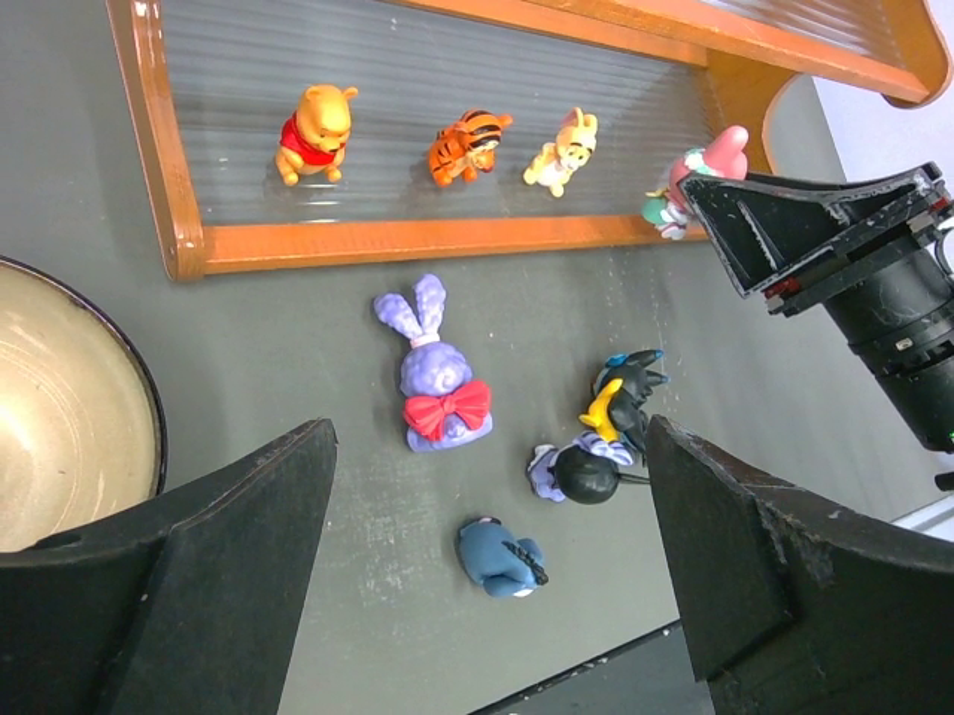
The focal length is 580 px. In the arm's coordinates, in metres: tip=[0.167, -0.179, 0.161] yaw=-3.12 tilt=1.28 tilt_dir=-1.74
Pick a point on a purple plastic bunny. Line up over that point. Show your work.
Purple plastic bunny: at (449, 402)
Going straight down, the gripper lands at: (314, 493)
Offset right in the image ~ 0.052 m
Offset up in the image ~ 0.044 m
Image right, in the arm's axes = (cos(yaw), sin(yaw)) = (cos(-3.12), sin(-3.12)) = (-1.000, -0.022)
Image up, in the arm's axes = (-sin(yaw), cos(yaw)) = (0.022, -1.000)
Move = offset right * image right + offset up * image up = 0.052 * (-1.000, -0.022) + 0.044 * (0.022, -1.000) = (-0.051, -0.045) m
Target = tip + move = (0.167, -0.179) + (-0.051, -0.045) = (0.116, -0.224) m
Distance to move = sqrt((-0.051)**2 + (-0.045)**2) = 0.068 m
Already lined up (within 0.02 m)? 0.068 >= 0.02, so no
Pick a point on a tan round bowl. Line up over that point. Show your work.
Tan round bowl: at (81, 408)
Going straight down, the gripper lands at: (314, 493)
Offset right in the image ~ -0.096 m
Offset up in the image ~ 0.018 m
Image right, in the arm's axes = (cos(yaw), sin(yaw)) = (cos(-3.12), sin(-3.12)) = (-1.000, -0.022)
Image up, in the arm's axes = (-sin(yaw), cos(yaw)) = (0.022, -1.000)
Move = offset right * image right + offset up * image up = -0.096 * (-1.000, -0.022) + 0.018 * (0.022, -1.000) = (0.096, -0.016) m
Target = tip + move = (0.167, -0.179) + (0.096, -0.016) = (0.263, -0.195) m
Distance to move = sqrt(0.096**2 + (-0.016)**2) = 0.097 m
Already lined up (within 0.02 m)? 0.097 >= 0.02, so no
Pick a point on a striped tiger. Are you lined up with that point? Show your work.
Striped tiger: at (462, 149)
Going straight down, the gripper lands at: (314, 493)
Offset right in the image ~ 0.045 m
Offset up in the image ~ 0.178 m
Image right, in the arm's axes = (cos(yaw), sin(yaw)) = (cos(-3.12), sin(-3.12)) = (-1.000, -0.022)
Image up, in the arm's axes = (-sin(yaw), cos(yaw)) = (0.022, -1.000)
Move = offset right * image right + offset up * image up = 0.045 * (-1.000, -0.022) + 0.178 * (0.022, -1.000) = (-0.041, -0.179) m
Target = tip + move = (0.167, -0.179) + (-0.041, -0.179) = (0.126, -0.358) m
Distance to move = sqrt((-0.041)**2 + (-0.179)**2) = 0.184 m
Lined up (within 0.02 m)? 0.184 >= 0.02, so no
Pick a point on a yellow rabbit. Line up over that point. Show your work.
Yellow rabbit: at (558, 160)
Going straight down, the gripper lands at: (314, 493)
Offset right in the image ~ 0.113 m
Offset up in the image ~ 0.204 m
Image right, in the arm's axes = (cos(yaw), sin(yaw)) = (cos(-3.12), sin(-3.12)) = (-1.000, -0.022)
Image up, in the arm's axes = (-sin(yaw), cos(yaw)) = (0.022, -1.000)
Move = offset right * image right + offset up * image up = 0.113 * (-1.000, -0.022) + 0.204 * (0.022, -1.000) = (-0.109, -0.206) m
Target = tip + move = (0.167, -0.179) + (-0.109, -0.206) = (0.058, -0.385) m
Distance to move = sqrt((-0.109)**2 + (-0.206)**2) = 0.233 m
Already lined up (within 0.02 m)? 0.233 >= 0.02, so no
